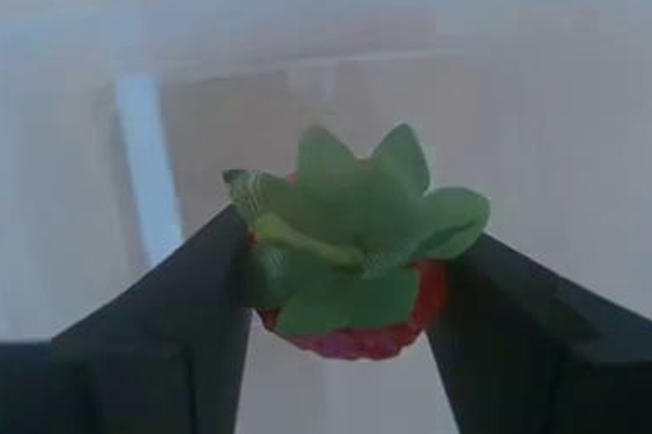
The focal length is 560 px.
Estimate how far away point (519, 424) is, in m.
0.07
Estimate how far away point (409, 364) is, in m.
0.20
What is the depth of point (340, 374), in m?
0.19
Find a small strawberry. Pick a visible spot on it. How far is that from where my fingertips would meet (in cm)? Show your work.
Where the fingertips would meet: pixel (324, 243), depth ≈ 10.9 cm
Small strawberry: pixel (357, 234), depth ≈ 8.6 cm
Forward = object depth − fingertip depth = 8.6 − 10.9 = -2.3 cm
Right of the fingertips ≈ 0.3 cm
Down from the fingertips ≈ -0.5 cm
Straight-line distance = √(forward² + right² + down²) = √((-2.3)² + 0.3² + (-0.5)²) = 2.4 cm
